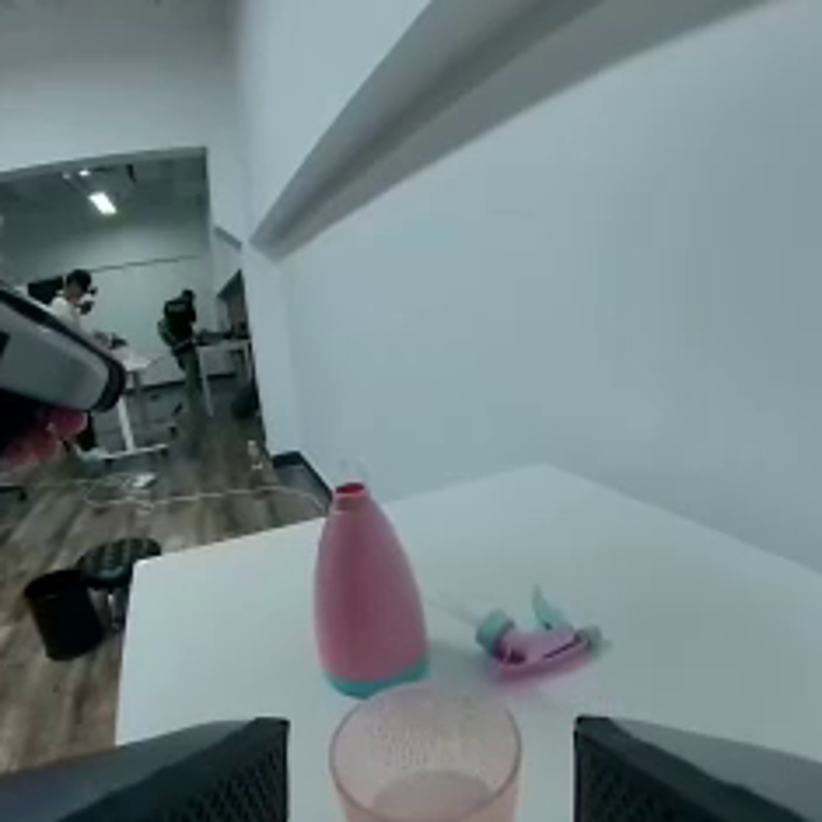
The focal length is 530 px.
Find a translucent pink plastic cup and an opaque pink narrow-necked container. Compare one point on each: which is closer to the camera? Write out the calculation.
Translucent pink plastic cup: pixel (424, 760), depth ≈ 24.0 cm
Opaque pink narrow-necked container: pixel (372, 638), depth ≈ 36.0 cm
Compare the depths: 24.0 < 36.0
Closer: translucent pink plastic cup
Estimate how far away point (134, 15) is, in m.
2.56
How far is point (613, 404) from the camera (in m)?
0.74
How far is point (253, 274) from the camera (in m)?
3.32
